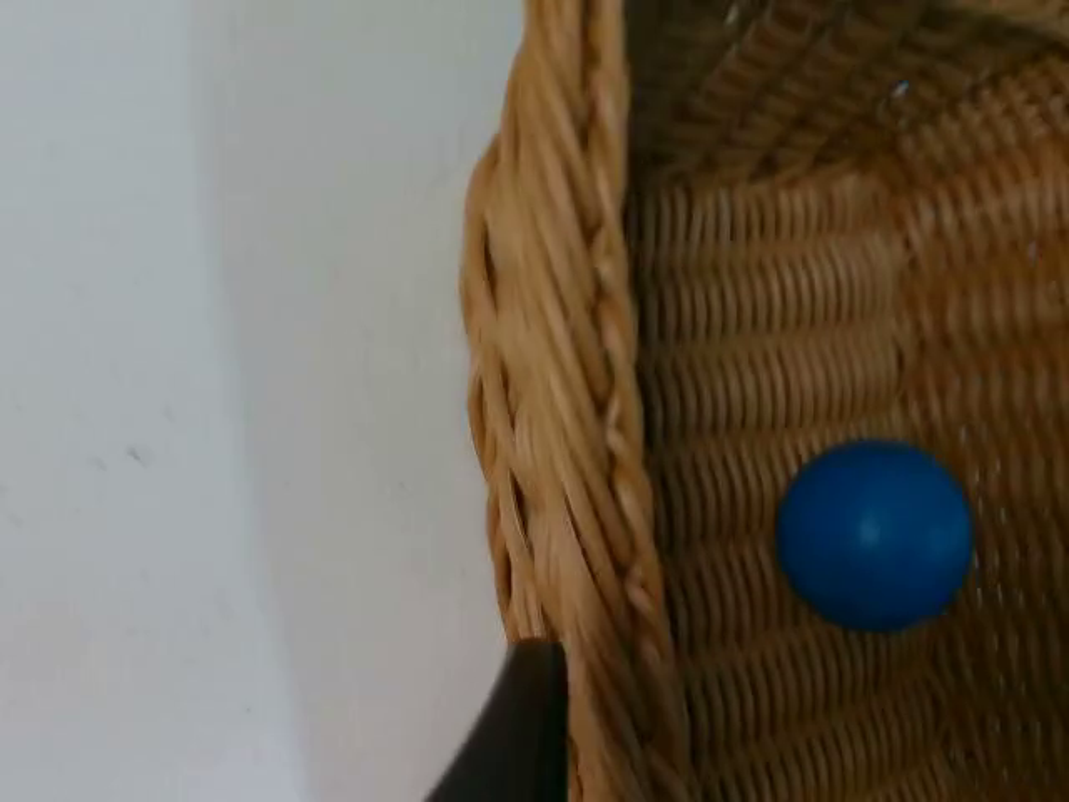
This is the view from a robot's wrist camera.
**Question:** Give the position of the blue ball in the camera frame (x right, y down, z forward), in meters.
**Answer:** (0.072, 0.023, 0.223)

